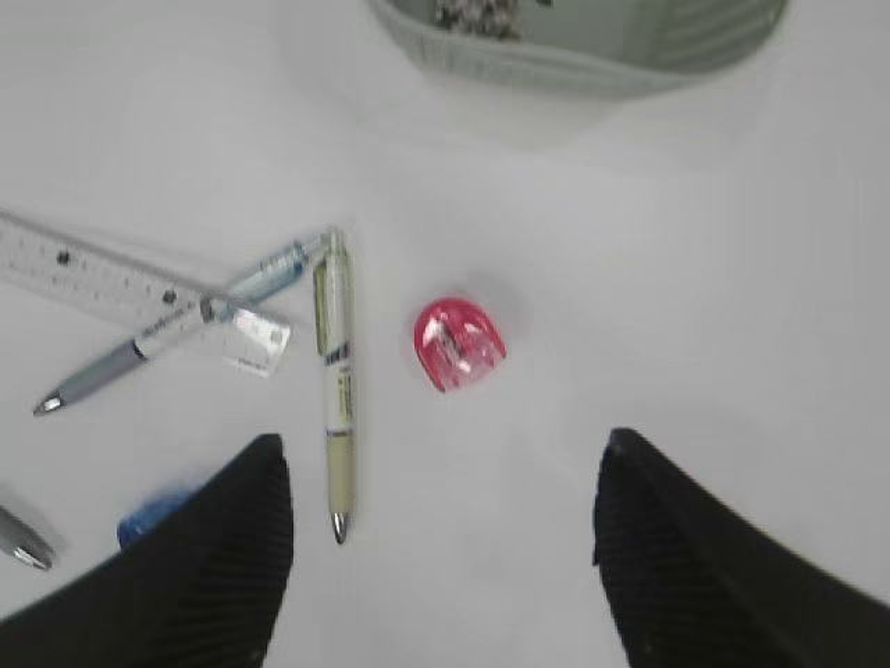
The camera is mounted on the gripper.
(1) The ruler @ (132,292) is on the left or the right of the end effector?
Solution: left
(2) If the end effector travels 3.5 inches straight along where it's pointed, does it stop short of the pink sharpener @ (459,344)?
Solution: yes
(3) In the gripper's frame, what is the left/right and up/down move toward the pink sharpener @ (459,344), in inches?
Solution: right by 0.4 inches, down by 2.7 inches
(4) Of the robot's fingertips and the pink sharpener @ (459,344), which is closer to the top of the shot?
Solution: the pink sharpener @ (459,344)
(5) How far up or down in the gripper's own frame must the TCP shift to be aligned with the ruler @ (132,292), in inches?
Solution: down by 1.9 inches
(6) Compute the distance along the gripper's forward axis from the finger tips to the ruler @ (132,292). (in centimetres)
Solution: 18.5 centimetres
